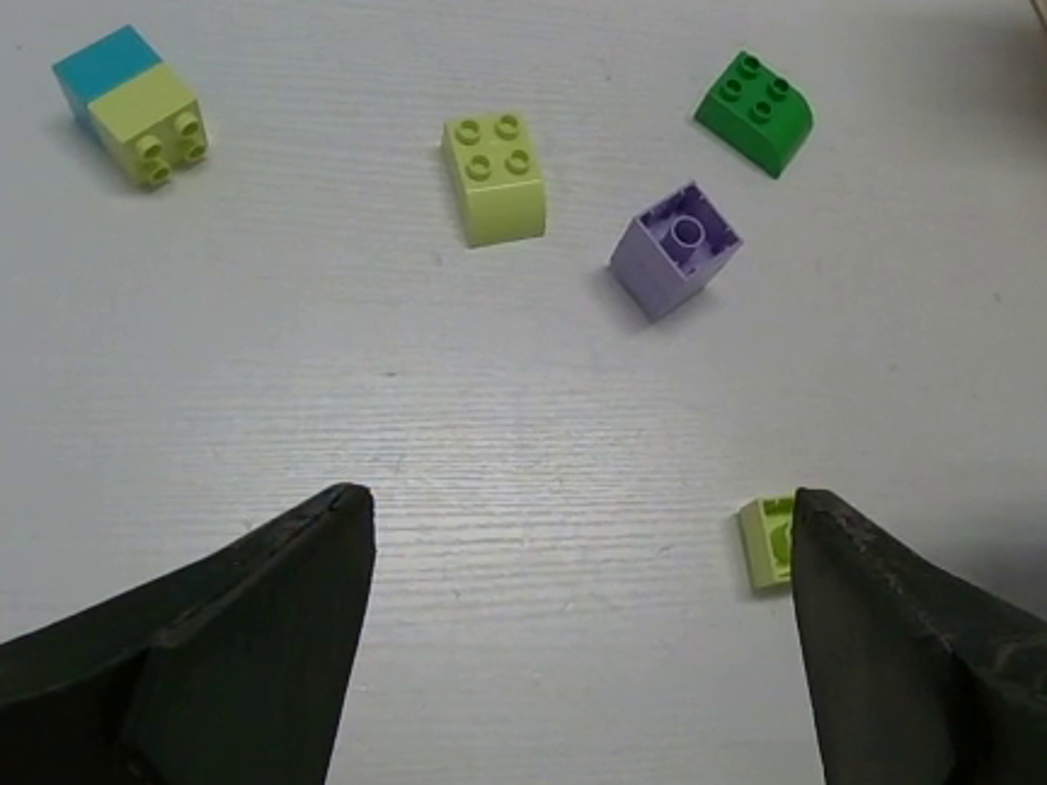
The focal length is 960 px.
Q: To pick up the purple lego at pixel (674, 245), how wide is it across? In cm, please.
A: 4.7 cm
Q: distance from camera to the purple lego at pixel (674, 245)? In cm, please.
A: 35.9 cm
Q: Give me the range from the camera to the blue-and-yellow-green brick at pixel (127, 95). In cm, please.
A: 33.1 cm
